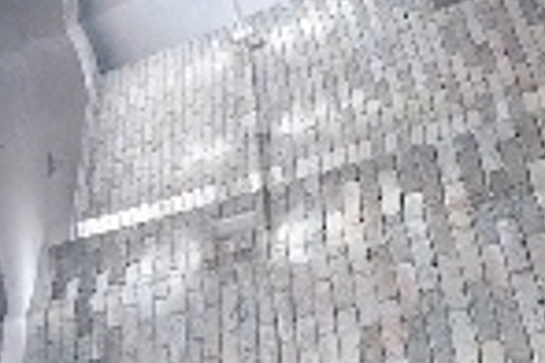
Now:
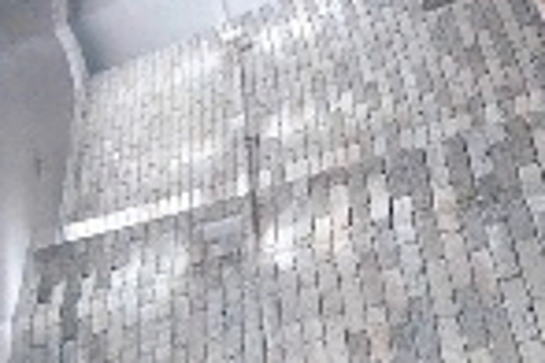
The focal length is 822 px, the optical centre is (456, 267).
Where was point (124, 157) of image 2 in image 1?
[137, 154]
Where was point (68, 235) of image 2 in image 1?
[82, 231]
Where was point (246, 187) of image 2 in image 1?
[258, 183]
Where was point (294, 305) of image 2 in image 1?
[308, 299]
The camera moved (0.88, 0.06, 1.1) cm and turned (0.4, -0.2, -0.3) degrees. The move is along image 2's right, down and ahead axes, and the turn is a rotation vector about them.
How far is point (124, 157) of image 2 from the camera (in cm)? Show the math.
In image 1: (137, 154)
Lens distortion: small, but non-square pixels can throw off triangulation
Depth by eye: about 67.3 cm
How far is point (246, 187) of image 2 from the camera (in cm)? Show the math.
In image 1: (258, 183)
Lens distortion: small, but non-square pixels can throw off triangulation
Depth by eye: about 62.4 cm
